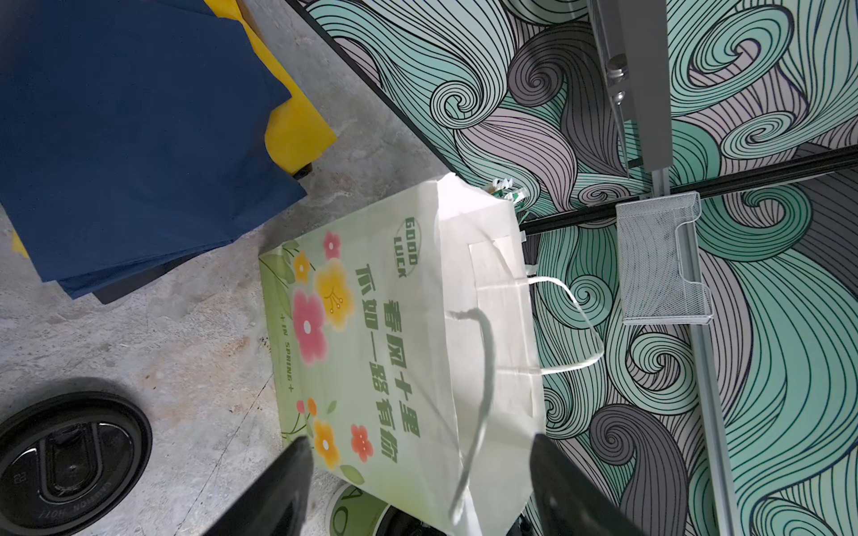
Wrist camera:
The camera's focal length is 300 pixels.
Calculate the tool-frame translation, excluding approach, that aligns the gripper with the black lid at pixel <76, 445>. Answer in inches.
left: 9.5in / down: 4.1in
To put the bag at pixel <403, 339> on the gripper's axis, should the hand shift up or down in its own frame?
down
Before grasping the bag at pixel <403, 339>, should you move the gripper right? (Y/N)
N
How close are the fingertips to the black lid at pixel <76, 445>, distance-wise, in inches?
10.8in
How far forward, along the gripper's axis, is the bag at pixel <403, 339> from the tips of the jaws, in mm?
90mm
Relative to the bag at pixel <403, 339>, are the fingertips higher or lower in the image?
lower
